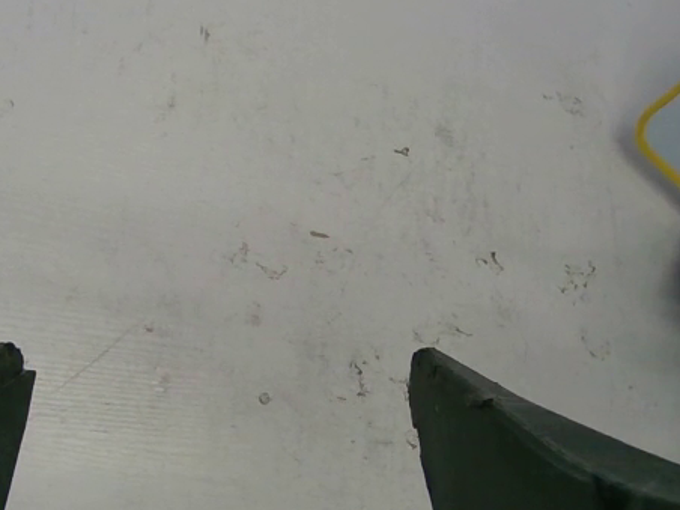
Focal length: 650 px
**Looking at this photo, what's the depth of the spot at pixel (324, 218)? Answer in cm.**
42.2

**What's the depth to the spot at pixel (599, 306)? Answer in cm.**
48.3

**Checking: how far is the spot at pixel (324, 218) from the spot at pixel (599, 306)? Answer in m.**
0.207

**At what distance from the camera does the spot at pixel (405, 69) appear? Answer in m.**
0.486

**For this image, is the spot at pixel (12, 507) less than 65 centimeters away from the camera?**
yep

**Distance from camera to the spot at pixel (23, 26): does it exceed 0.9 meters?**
nope

